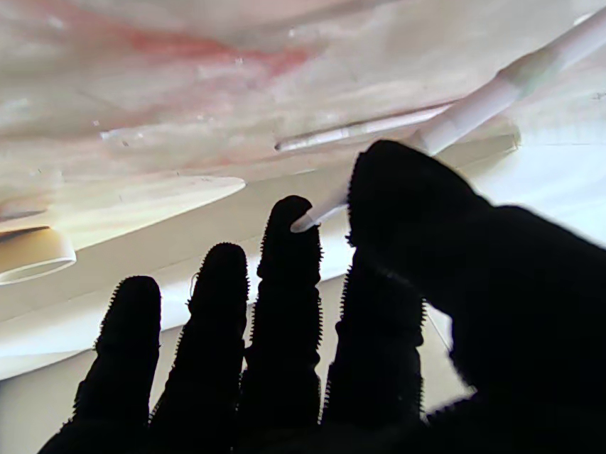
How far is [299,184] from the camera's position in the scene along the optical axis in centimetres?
52.4

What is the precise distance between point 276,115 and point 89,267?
397 mm

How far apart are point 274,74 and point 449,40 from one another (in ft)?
0.244

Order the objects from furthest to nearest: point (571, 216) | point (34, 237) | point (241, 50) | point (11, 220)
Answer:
point (571, 216) → point (34, 237) → point (11, 220) → point (241, 50)

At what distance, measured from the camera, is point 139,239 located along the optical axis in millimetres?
502

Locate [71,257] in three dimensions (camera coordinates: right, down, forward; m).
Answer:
(-0.309, 0.041, 0.493)

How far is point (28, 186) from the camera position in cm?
29.6

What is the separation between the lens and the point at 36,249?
49.5 cm

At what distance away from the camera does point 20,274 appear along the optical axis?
488 millimetres

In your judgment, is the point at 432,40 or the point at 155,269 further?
the point at 155,269

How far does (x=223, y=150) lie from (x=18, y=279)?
0.395 meters

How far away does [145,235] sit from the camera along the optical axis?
0.502 metres

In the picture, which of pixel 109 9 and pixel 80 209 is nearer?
pixel 109 9

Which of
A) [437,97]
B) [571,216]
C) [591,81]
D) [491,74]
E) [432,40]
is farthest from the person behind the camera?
[571,216]

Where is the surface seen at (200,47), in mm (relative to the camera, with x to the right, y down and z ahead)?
(-35, -61, 129)

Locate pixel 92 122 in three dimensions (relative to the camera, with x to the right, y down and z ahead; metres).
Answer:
(-0.102, -0.051, 0.180)

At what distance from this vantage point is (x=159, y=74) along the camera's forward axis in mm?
143

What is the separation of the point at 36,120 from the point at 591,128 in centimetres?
65.9

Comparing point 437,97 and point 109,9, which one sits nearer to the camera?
point 109,9

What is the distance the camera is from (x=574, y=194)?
555mm

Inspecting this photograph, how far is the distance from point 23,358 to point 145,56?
496mm

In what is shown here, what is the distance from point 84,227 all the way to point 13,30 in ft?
1.497

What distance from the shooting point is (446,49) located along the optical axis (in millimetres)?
176
